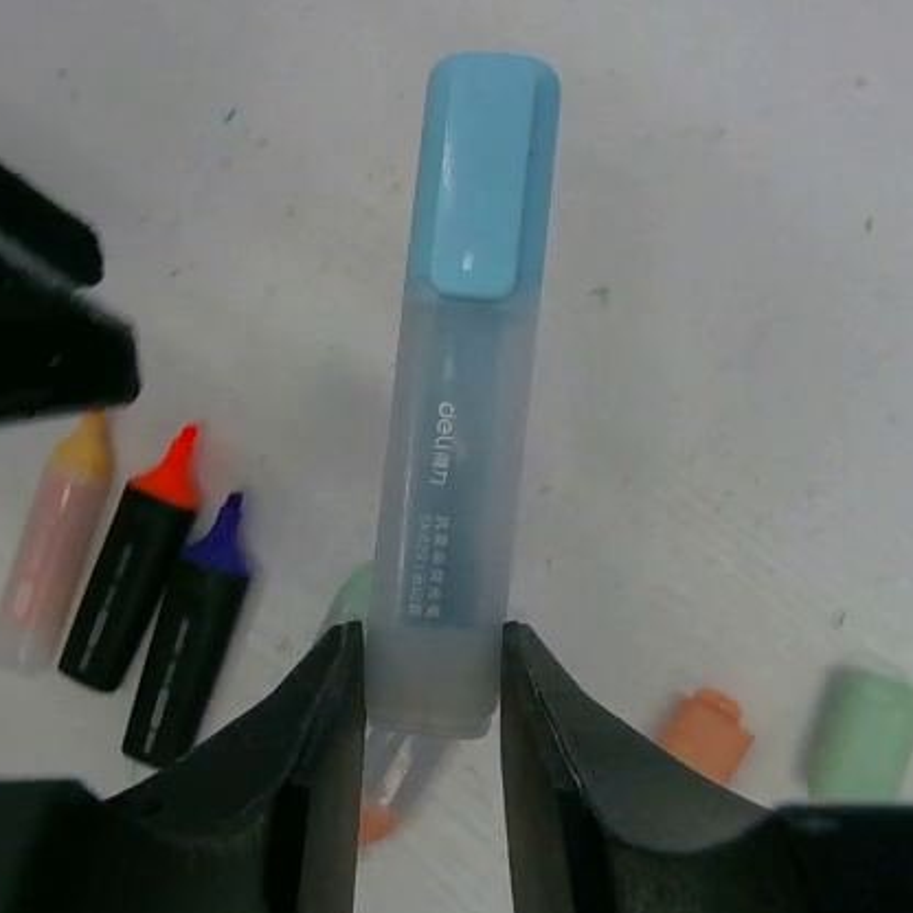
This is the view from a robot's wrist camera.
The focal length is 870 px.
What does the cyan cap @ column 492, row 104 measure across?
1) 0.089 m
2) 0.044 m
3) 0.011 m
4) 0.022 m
4
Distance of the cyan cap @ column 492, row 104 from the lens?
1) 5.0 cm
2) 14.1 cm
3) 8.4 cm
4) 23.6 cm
2
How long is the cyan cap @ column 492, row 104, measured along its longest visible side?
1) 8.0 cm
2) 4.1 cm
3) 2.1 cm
2
